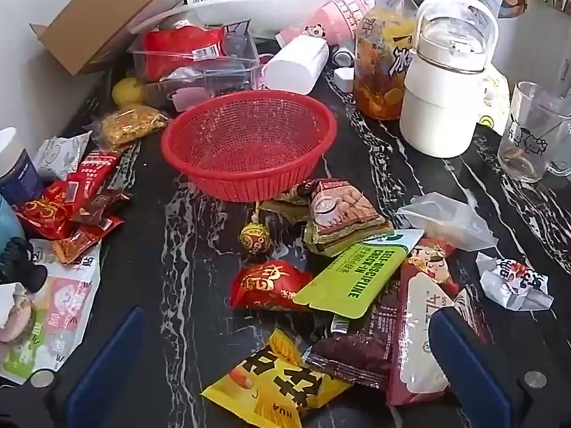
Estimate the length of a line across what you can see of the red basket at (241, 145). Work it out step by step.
True span ≈ 16.1 cm
Opposite edges: (161, 146), (329, 146)
Apparent span = 329 − 161 = 168 px
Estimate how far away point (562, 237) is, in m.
0.29
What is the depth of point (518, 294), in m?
0.23
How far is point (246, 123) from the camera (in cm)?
41.0
